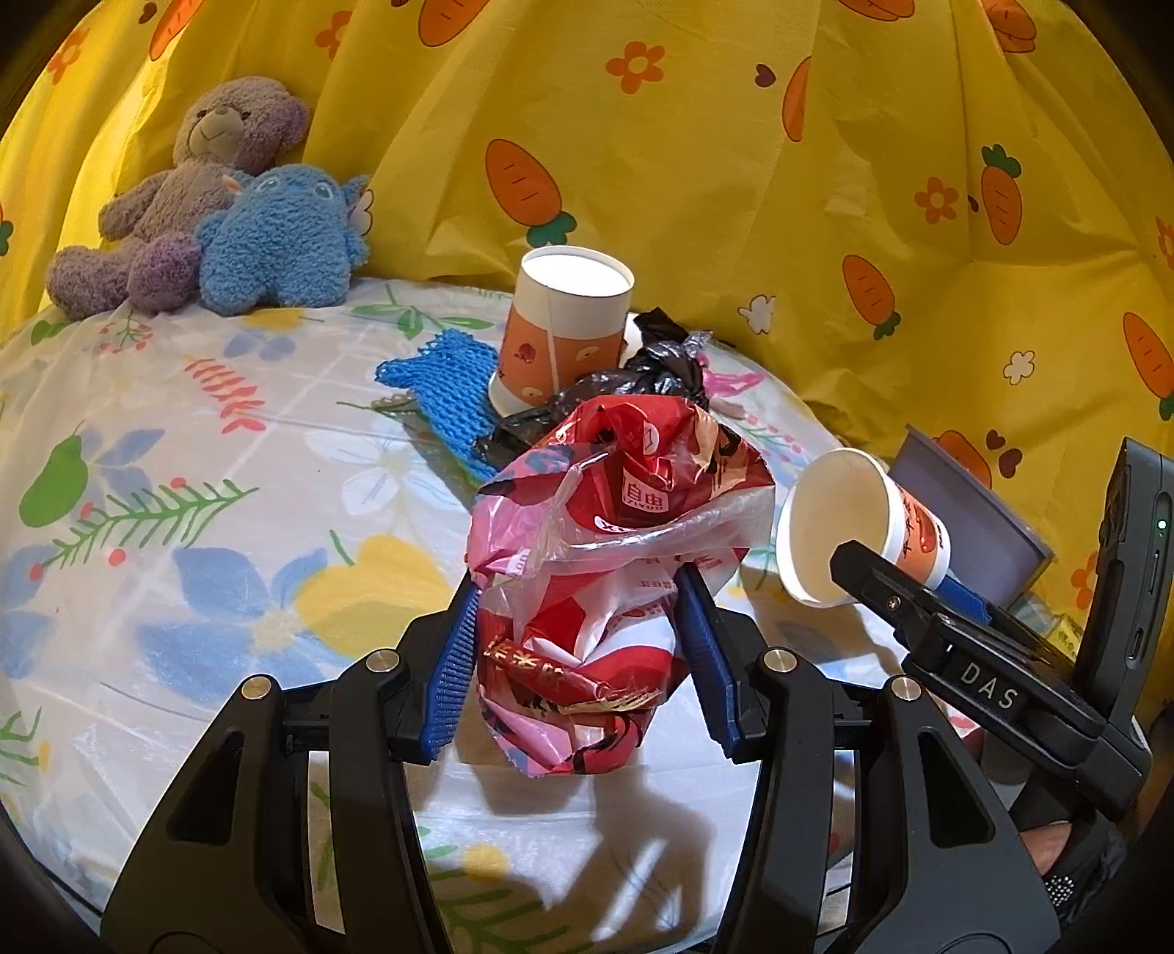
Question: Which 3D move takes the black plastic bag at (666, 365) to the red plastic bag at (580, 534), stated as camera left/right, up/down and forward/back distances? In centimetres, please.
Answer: left: 4.3 / down: 6.6 / back: 12.6

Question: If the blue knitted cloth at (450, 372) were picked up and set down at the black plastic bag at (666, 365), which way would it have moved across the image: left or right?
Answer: right

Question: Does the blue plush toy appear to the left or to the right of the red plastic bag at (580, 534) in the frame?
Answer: left

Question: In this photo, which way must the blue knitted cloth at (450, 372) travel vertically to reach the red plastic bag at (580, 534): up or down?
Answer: down

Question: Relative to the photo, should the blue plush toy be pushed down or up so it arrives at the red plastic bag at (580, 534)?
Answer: down

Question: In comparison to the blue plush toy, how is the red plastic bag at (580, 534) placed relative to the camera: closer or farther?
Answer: closer

